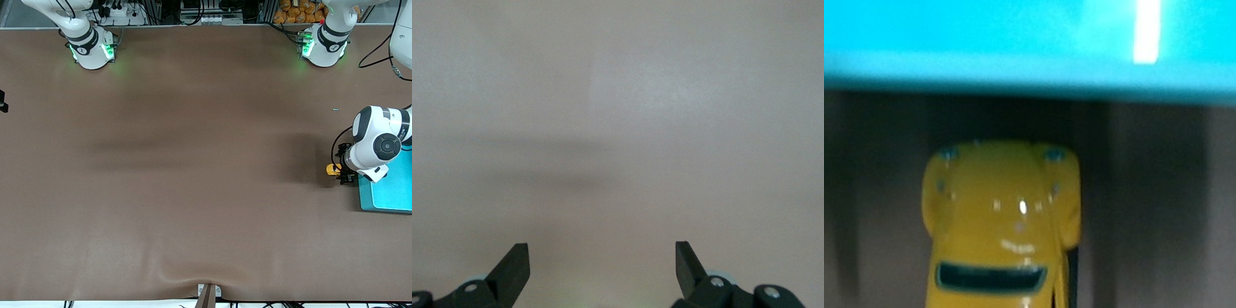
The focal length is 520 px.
Which sits closer to the camera, the spot at (1027, 233) or the spot at (927, 41), in this frame? Return JSON.
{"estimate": "spot at (1027, 233)"}
Checking: how far is the spot at (865, 244) from my camera right now? Give it in m. Return JSON.
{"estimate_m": 0.172}
i need the depth for the spot at (868, 184)
Give it in m. Return JSON.
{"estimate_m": 0.172}
does the spot at (834, 69) sit further than 0.2m away from the lens
Return JSON.
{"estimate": false}
Find the distance between the spot at (1122, 131) and the spot at (834, 69). Give it in m. Return JSON.
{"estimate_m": 0.101}
